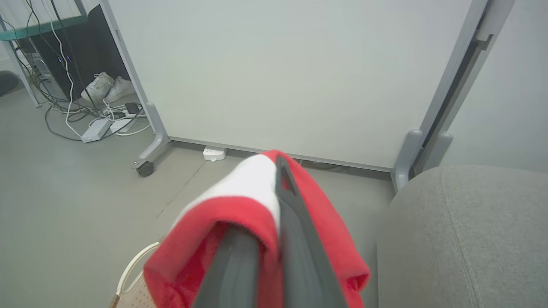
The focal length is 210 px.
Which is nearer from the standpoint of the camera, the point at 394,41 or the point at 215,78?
the point at 394,41

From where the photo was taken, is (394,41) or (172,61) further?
(172,61)

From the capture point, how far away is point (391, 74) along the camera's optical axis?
1.737ft

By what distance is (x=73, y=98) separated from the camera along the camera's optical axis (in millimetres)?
1339

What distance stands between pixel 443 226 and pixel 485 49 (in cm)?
44.5

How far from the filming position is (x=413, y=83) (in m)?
0.528

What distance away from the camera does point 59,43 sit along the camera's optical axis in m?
1.142

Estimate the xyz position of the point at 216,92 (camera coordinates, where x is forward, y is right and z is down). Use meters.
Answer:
(0.714, -0.192, -0.206)

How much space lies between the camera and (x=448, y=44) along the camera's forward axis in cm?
45.6

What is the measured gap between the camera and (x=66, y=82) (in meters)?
1.282

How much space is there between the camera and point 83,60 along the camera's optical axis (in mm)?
1255

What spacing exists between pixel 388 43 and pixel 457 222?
421 mm

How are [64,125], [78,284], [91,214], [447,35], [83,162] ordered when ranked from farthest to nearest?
[64,125] → [83,162] → [91,214] → [78,284] → [447,35]

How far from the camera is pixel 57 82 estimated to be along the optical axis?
1.253m

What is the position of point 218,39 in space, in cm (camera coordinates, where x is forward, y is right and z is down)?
(59.9, -15.8, -32.7)

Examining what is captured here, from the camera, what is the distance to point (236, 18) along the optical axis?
1.803 feet

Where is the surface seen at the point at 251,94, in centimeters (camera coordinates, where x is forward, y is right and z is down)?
(68.1, -7.1, -18.9)

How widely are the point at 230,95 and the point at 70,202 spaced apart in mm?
734

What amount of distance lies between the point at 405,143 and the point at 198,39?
2.311 feet

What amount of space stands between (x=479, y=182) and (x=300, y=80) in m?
0.461

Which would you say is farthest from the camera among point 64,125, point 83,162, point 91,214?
point 64,125

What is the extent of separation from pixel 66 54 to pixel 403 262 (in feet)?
6.083

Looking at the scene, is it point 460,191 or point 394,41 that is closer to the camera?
point 460,191
